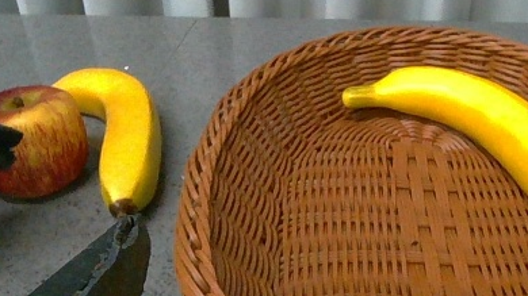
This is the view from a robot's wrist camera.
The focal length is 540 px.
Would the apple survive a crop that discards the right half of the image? yes
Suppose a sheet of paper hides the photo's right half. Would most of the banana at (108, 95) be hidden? no
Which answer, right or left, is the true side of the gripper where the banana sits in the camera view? left
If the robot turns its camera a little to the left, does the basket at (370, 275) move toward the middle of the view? no
